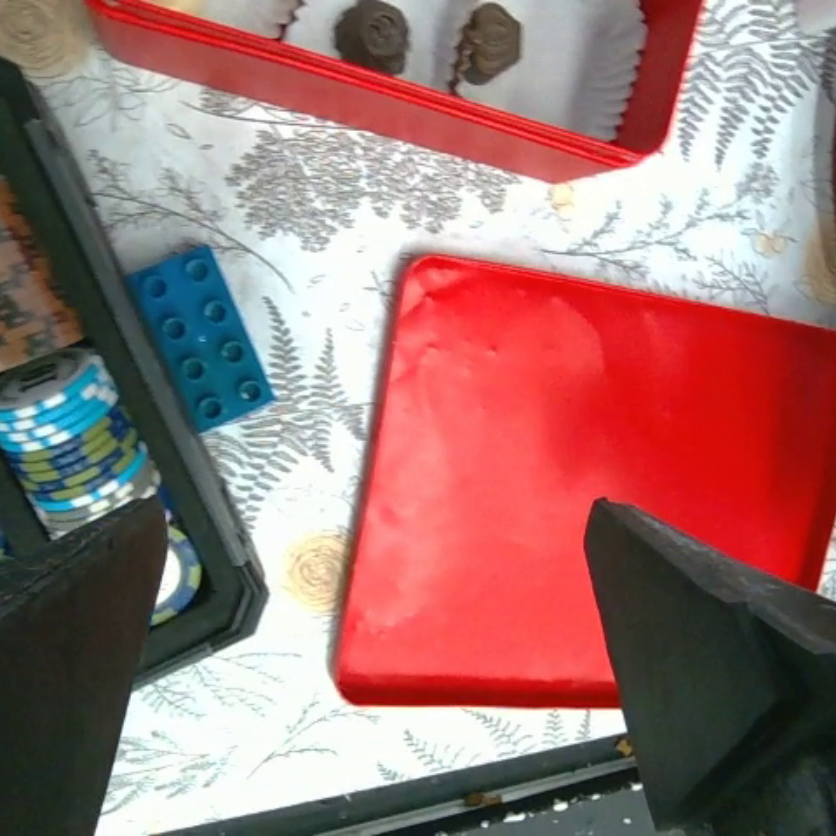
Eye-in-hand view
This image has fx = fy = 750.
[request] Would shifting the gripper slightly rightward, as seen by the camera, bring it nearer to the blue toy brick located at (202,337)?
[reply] no
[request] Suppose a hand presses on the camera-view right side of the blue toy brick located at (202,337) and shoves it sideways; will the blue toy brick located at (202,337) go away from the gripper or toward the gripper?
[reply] away from the gripper
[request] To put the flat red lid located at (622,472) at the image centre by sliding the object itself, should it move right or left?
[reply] left
